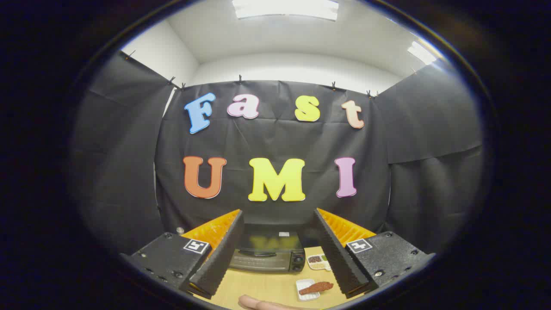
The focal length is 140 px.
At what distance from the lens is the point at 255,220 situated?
0.745m

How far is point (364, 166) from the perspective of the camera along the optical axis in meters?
0.861

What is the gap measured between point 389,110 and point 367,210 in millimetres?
975

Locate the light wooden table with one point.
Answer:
(262, 286)

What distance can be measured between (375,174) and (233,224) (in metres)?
1.069

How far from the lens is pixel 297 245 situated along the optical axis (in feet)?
1.508

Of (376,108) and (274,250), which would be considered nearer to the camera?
(274,250)

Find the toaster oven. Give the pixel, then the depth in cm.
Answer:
(267, 254), 38.7 cm

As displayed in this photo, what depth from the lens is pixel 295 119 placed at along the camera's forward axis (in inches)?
35.90

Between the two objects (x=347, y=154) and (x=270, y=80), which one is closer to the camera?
(x=347, y=154)

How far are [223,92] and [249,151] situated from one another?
60.0cm

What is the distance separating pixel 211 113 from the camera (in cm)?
86.8

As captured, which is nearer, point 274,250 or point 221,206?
point 274,250

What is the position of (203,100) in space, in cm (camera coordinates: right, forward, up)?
(-59.4, 87.6, 50.7)

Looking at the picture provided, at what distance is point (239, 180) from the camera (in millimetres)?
799

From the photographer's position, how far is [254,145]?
2.809 ft

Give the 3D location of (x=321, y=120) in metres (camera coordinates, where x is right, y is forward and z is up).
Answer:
(0.303, 0.929, 0.298)

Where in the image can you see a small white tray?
[309, 297]

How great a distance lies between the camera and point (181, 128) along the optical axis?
816 millimetres

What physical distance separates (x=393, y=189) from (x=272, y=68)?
5.794 ft
